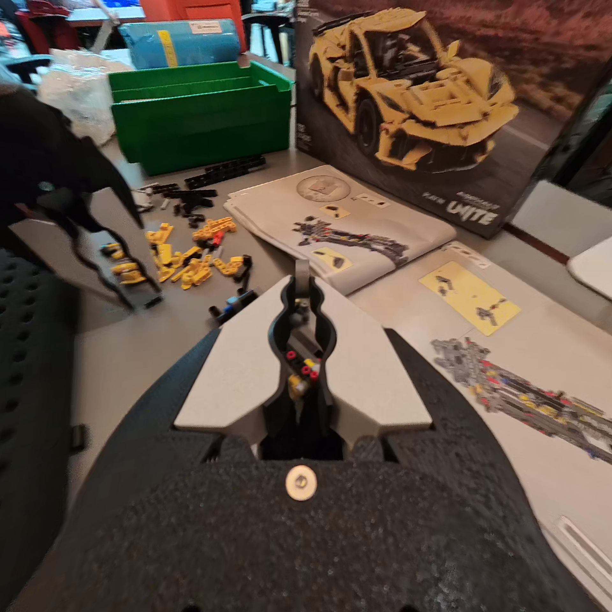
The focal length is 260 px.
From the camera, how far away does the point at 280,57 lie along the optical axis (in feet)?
4.267

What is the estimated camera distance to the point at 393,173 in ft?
1.227

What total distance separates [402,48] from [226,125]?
0.902ft

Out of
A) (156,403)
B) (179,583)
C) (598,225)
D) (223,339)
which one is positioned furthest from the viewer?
(598,225)

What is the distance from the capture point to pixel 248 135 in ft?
1.483

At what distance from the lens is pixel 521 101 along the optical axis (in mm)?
242

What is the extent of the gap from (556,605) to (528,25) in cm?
36.7

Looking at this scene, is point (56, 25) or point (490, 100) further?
point (56, 25)

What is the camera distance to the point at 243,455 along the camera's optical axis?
0.057 metres

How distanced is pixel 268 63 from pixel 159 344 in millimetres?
1256

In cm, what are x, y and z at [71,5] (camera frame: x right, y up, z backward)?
(-190.4, 243.4, -208.2)

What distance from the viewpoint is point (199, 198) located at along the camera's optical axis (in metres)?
0.374

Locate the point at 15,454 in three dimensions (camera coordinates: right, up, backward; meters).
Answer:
(-0.184, -0.094, -0.163)

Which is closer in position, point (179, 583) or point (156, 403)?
point (179, 583)

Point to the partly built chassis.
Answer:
(303, 357)

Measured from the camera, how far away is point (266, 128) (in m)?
0.456

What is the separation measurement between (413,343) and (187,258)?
0.852 ft

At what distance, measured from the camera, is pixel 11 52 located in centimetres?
349.8
